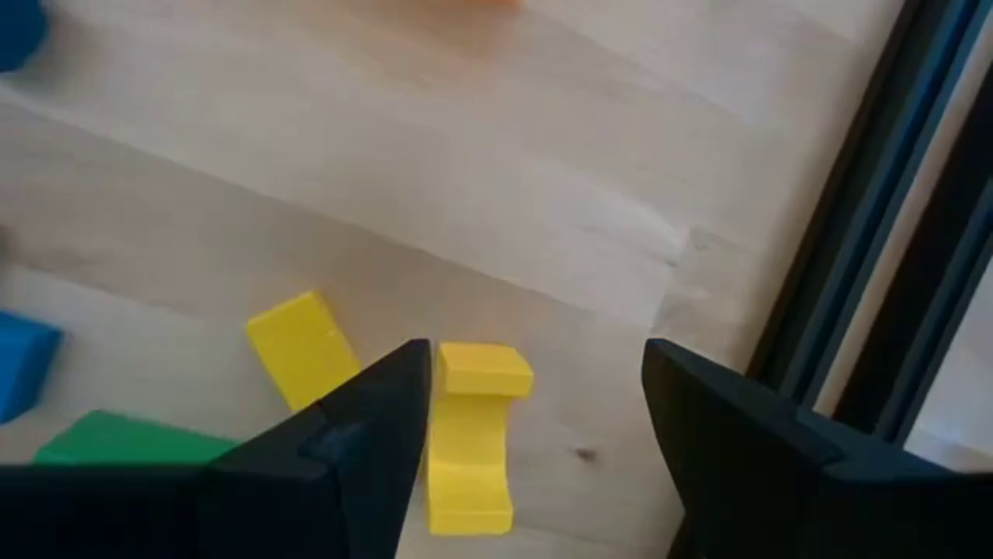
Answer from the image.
Prompt: In a frame centered on the yellow bar with image x pointing right, is the x coordinate of the yellow arch block @ (x=470, y=435) positive or negative?
a) negative b) positive
Response: b) positive

Prompt: If the yellow bar and the yellow arch block @ (x=470, y=435) traded places, would the yellow arch block @ (x=470, y=435) then be on the right or left of the yellow bar in the photo?
a) left b) right
Response: a) left

Prompt: Once the picture is rotated 180 degrees, which would have the larger top-origin y pixel value, the yellow arch block @ (x=470, y=435) or the yellow bar?
a) the yellow bar b) the yellow arch block
Response: a) the yellow bar

